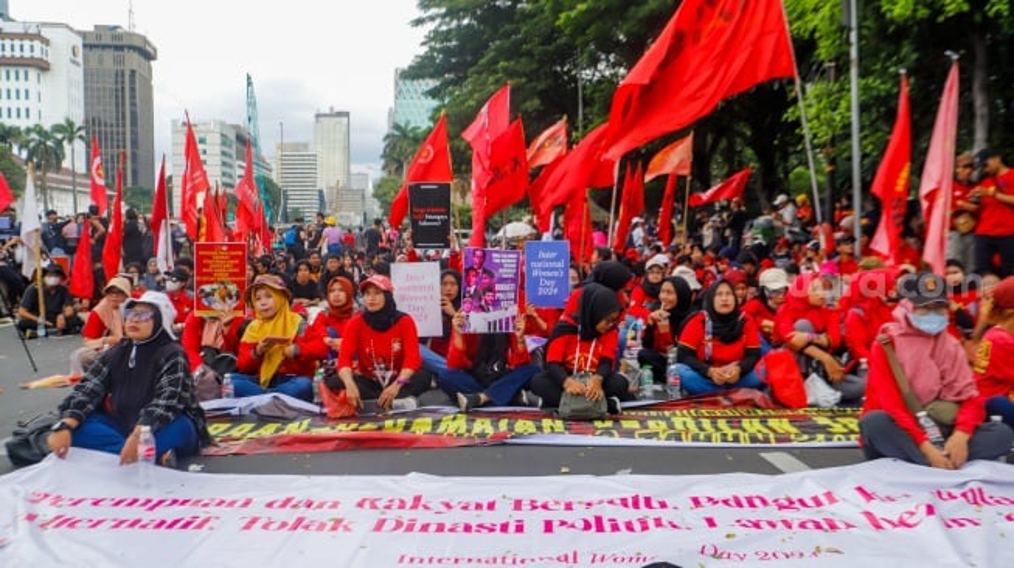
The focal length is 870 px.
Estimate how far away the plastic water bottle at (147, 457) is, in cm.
466.8
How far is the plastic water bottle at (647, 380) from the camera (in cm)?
811.7
